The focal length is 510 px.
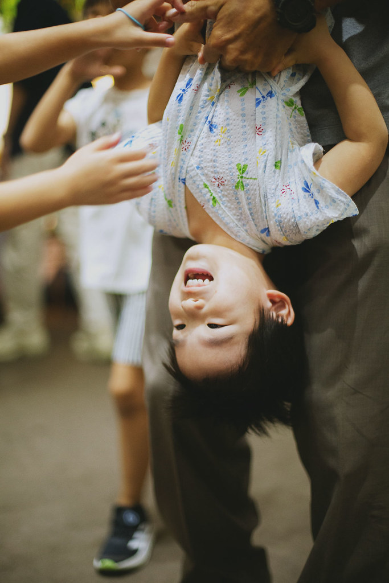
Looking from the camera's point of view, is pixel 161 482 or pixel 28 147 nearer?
pixel 161 482

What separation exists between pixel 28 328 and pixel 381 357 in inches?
82.3

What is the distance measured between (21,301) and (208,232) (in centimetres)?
186

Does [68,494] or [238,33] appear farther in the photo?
[68,494]

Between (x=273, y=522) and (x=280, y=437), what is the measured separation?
42 cm

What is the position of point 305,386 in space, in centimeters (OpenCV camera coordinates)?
(21, 18, 96)

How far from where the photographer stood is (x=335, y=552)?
3.00 feet

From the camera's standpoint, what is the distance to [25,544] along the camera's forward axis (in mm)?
1397

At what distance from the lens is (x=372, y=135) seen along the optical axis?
2.74 feet

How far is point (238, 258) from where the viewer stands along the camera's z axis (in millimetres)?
934

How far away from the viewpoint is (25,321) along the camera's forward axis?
2607 millimetres

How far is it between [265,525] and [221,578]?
0.35m

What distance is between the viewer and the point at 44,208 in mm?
856

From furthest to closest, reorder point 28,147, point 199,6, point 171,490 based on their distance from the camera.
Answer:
point 28,147, point 171,490, point 199,6

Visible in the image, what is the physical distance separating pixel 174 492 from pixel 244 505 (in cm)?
18

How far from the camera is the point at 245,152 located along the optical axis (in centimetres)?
88

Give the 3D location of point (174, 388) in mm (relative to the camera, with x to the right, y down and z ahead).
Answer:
(-40, 197, 1042)

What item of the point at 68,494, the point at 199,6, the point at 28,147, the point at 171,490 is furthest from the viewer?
the point at 68,494

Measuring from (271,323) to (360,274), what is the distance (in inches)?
7.0

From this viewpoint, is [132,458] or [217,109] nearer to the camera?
[217,109]

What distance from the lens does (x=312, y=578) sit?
37.1 inches

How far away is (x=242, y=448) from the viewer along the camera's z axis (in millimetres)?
1179

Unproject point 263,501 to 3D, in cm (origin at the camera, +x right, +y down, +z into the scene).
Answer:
(21, 64, 157)
